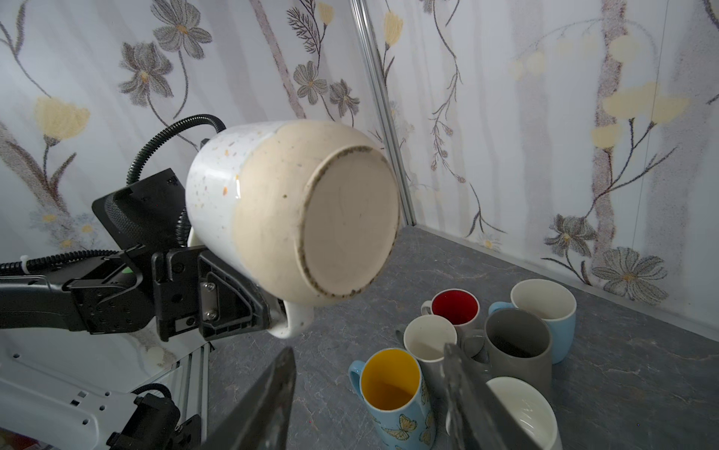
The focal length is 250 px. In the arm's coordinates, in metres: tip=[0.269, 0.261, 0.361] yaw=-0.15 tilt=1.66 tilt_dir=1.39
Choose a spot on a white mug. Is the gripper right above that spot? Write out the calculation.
White mug: at (293, 194)
Going straight down, the gripper lands: below the image
Error right in the image ≈ -0.010 m
Error up in the image ≈ 0.020 m
Image right, in the arm's axes = (cos(yaw), sin(yaw)) = (cos(-0.15), sin(-0.15)) = (0.989, -0.149)
Image up, in the arm's axes = (-sin(yaw), cos(yaw)) = (0.149, 0.989)
Move = error right × image right + error up × image up = -0.010 × (0.989, -0.149) + 0.020 × (0.149, 0.989) = (-0.007, 0.021) m
Goal = tip + move = (0.269, 0.261) + (-0.007, 0.021) = (0.262, 0.282) m
Distance to move = √((-0.007)² + 0.021²) = 0.022 m
Lined up (within 0.02 m)? 0.022 ≥ 0.02, so no
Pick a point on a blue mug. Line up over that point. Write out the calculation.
Blue mug: at (543, 297)
Going straight down, the gripper lands: below the image
Error right in the image ≈ 0.225 m
Error up in the image ≈ 0.264 m
Image right, in the arm's axes = (cos(yaw), sin(yaw)) = (cos(-0.15), sin(-0.15)) = (0.989, -0.149)
Image up, in the arm's axes = (-sin(yaw), cos(yaw)) = (0.149, 0.989)
Move = error right × image right + error up × image up = 0.225 × (0.989, -0.149) + 0.264 × (0.149, 0.989) = (0.262, 0.228) m
Goal = tip + move = (0.269, 0.261) + (0.262, 0.228) = (0.531, 0.489) m
Distance to move = √(0.262² + 0.228²) = 0.347 m
Already lined up (within 0.02 m)? 0.347 ≥ 0.02, so no
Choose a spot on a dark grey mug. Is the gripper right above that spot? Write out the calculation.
Dark grey mug: at (518, 336)
Going straight down, the gripper lands: below the image
Error right in the image ≈ 0.158 m
Error up in the image ≈ 0.217 m
Image right, in the arm's axes = (cos(yaw), sin(yaw)) = (cos(-0.15), sin(-0.15)) = (0.989, -0.149)
Image up, in the arm's axes = (-sin(yaw), cos(yaw)) = (0.149, 0.989)
Move = error right × image right + error up × image up = 0.158 × (0.989, -0.149) + 0.217 × (0.149, 0.989) = (0.189, 0.191) m
Goal = tip + move = (0.269, 0.261) + (0.189, 0.191) = (0.458, 0.452) m
Distance to move = √(0.189² + 0.191²) = 0.269 m
Lined up (within 0.02 m)? 0.269 ≥ 0.02, so no
